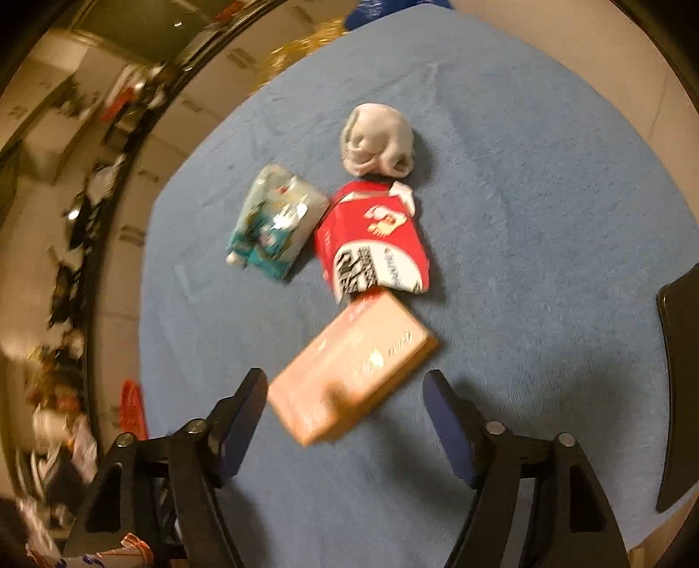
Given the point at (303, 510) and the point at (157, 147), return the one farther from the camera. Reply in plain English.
Probably the point at (157, 147).

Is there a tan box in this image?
Yep.

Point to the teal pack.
(274, 222)

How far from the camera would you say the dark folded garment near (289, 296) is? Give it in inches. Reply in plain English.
I'd need a view that shows the dark folded garment, and this one doesn't.

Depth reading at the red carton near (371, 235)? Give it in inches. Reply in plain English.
Looks like 6.0 in.

